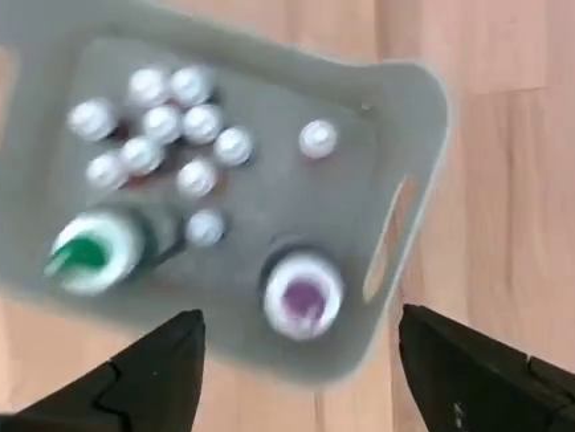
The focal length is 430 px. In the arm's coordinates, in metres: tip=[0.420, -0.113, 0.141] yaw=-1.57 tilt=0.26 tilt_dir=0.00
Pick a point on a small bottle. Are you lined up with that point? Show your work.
Small bottle: at (304, 284)
Going straight down, the gripper lands at: (287, 283)
Error right in the picture: about 0.006 m
Error up in the picture: about 0.000 m
Picture right, in the arm's axes = (cos(yaw), sin(yaw)) = (cos(-1.57), sin(-1.57)) = (0.001, -1.000)
Picture up, in the arm's axes = (-sin(yaw), cos(yaw)) = (1.000, 0.001)
Move = error right * picture right + error up * picture up = 0.006 * (0.001, -1.000) + 0.000 * (1.000, 0.001) = (0.000, -0.006) m
Goal = tip + move = (0.420, -0.113) + (0.000, -0.006) = (0.420, -0.119) m
Distance to move = sqrt(0.000^2 + (-0.006)^2) = 0.006 m
Lined up (within 0.02 m)? 0.006 < 0.02, so yes
